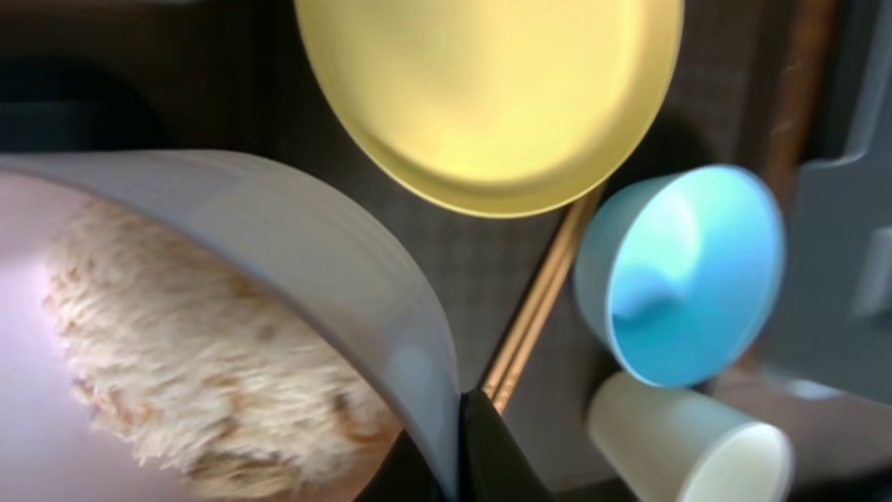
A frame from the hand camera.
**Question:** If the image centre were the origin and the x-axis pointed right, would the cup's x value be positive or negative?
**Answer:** positive

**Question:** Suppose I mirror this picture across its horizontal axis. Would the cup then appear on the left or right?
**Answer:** right

